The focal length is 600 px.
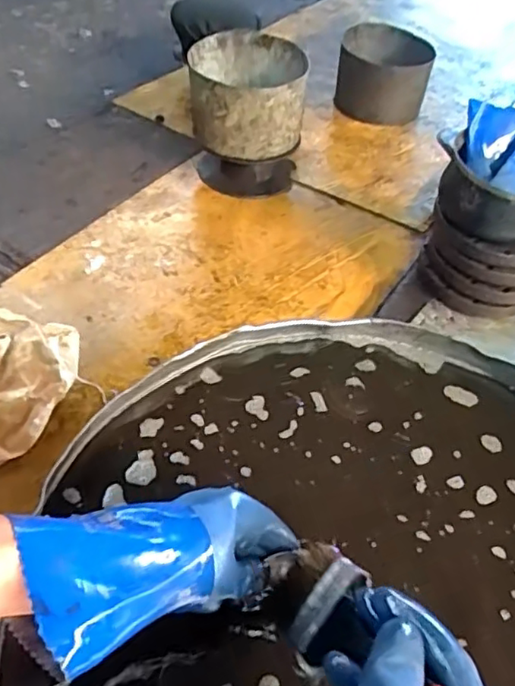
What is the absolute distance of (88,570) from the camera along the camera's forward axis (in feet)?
1.193

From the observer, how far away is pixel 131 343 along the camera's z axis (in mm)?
1203

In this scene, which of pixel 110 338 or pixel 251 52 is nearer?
pixel 110 338

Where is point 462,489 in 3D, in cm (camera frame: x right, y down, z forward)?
(19.1, 13.7, 55.6)

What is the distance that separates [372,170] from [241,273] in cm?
54.2

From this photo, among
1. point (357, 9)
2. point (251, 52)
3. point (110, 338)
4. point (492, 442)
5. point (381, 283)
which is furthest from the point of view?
point (357, 9)

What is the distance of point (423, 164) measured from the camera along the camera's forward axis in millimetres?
1638

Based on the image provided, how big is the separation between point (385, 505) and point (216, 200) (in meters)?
1.089

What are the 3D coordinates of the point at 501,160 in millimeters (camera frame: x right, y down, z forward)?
(456, -341, 1121)

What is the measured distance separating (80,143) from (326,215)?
0.699m

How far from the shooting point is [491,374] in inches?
25.51

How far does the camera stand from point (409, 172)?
5.318 feet

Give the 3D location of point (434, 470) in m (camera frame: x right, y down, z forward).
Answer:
(0.168, 0.121, 0.568)

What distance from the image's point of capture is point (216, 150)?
1436mm

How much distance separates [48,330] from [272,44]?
3.020 feet

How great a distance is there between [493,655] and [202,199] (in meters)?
1.232

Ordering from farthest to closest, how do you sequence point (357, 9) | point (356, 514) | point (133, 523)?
point (357, 9), point (356, 514), point (133, 523)

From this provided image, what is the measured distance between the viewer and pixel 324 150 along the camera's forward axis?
1.659m

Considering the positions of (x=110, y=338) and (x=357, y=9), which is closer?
(x=110, y=338)

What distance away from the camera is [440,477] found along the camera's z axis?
1.846ft

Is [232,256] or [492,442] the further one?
[232,256]

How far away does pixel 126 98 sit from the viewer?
1.721 meters

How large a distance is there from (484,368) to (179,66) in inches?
62.05
